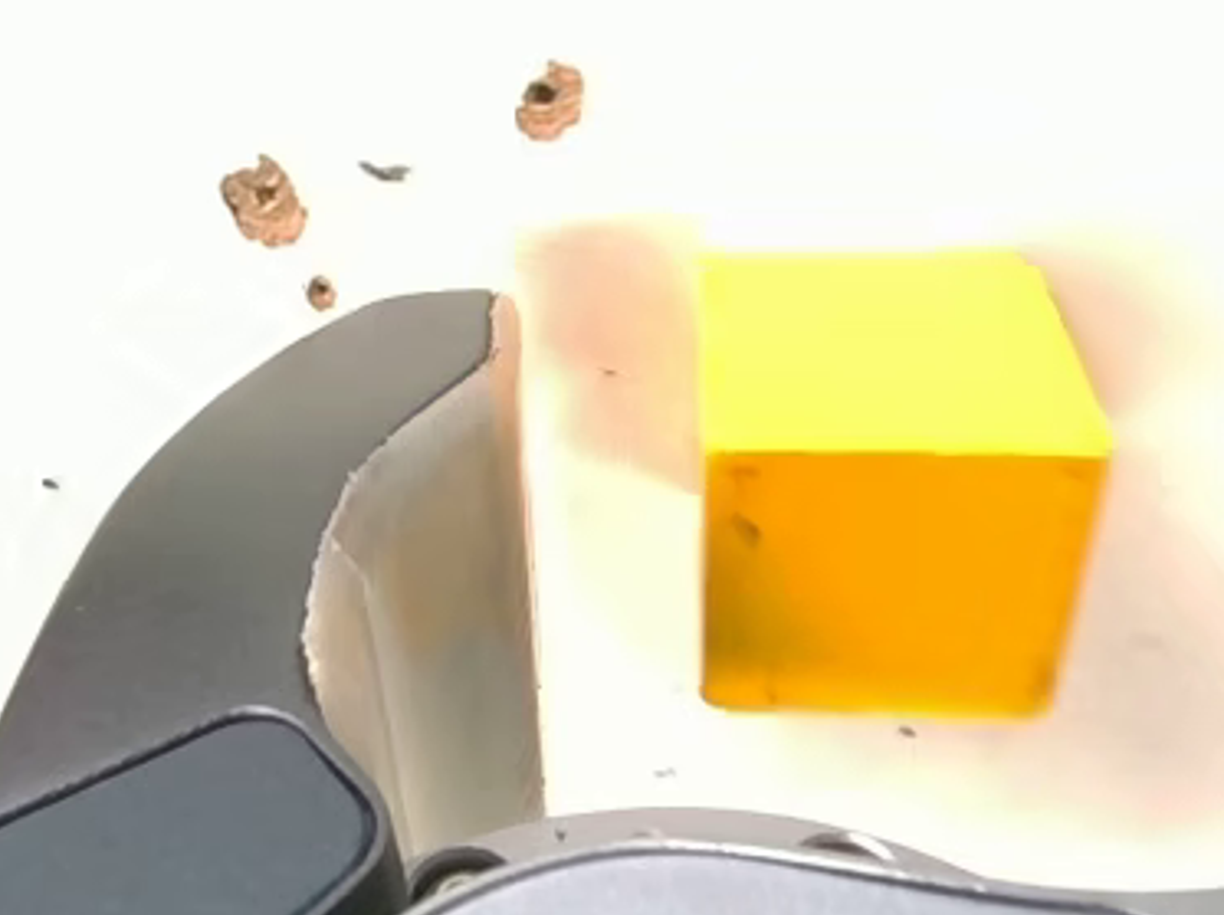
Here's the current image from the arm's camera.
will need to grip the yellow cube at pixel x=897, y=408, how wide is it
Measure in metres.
0.039
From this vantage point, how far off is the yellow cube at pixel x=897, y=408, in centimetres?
13.3
